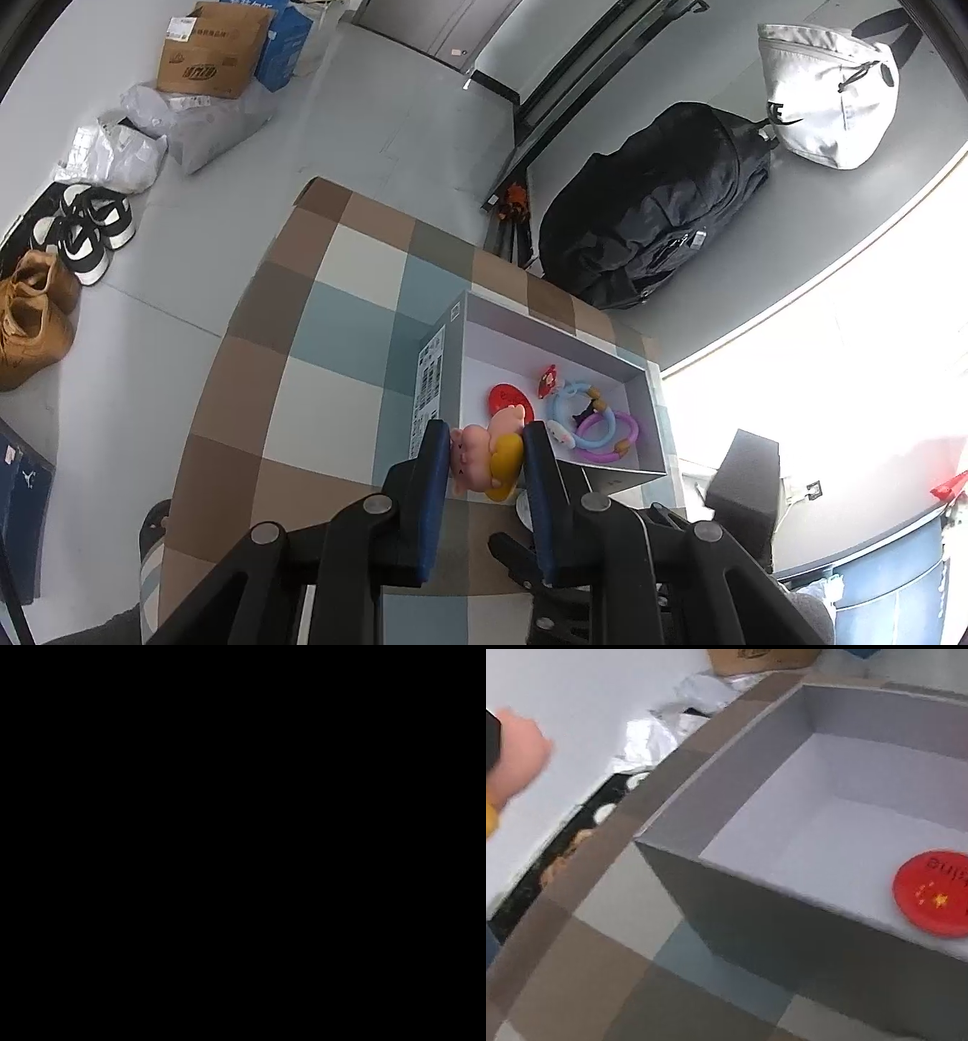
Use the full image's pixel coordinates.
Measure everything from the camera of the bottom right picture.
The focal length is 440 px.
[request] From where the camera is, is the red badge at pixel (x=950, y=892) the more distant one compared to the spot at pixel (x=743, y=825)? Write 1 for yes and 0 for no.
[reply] 0
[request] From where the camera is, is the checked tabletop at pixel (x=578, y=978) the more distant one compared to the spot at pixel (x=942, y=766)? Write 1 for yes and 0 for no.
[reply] 1
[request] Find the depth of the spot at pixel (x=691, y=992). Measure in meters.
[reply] I'd say 0.161 m.
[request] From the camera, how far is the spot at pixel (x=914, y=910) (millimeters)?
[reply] Close to 143 mm.
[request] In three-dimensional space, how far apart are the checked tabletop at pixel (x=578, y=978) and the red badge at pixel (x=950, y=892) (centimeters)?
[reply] It's about 16.1 cm.
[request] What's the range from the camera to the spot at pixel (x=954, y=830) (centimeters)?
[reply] Its depth is about 16.9 cm.
